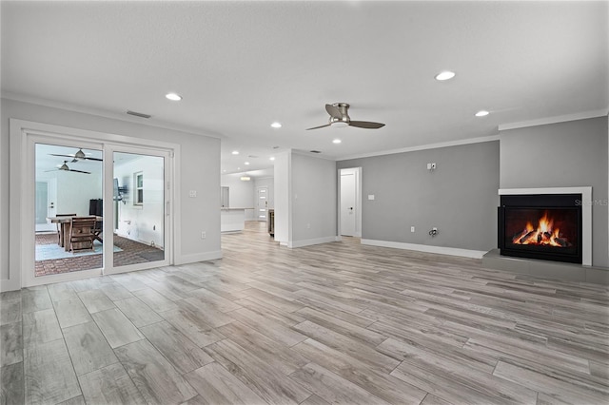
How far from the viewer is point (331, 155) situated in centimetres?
772

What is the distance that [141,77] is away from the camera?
288 centimetres

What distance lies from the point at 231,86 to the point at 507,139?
15.0ft

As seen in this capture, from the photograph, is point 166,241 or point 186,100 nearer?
point 186,100

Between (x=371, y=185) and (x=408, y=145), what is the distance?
1467 millimetres

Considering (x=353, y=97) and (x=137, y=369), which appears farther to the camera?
(x=353, y=97)

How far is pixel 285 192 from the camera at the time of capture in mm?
7117

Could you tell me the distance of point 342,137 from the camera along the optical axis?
18.3 ft

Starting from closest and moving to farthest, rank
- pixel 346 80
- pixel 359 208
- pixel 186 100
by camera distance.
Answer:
pixel 346 80
pixel 186 100
pixel 359 208

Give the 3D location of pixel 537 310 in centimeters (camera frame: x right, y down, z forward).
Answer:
(244, 113, 287)

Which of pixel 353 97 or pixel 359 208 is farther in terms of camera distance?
pixel 359 208

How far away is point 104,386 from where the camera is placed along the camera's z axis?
5.50 feet

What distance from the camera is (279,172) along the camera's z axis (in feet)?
23.9

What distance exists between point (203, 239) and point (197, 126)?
2083 millimetres

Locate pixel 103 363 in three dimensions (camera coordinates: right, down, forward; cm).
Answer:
(-141, 113, 192)

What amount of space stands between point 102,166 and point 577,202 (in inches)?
284

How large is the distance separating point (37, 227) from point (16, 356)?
2.43 metres

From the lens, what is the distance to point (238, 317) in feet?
8.83

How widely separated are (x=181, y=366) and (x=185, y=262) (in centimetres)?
335

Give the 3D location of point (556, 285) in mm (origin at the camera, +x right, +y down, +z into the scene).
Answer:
(3410, 1128, 3711)

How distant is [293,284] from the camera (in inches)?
148

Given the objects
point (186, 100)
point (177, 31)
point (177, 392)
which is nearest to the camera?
point (177, 392)

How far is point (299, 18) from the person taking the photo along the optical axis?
6.38 feet
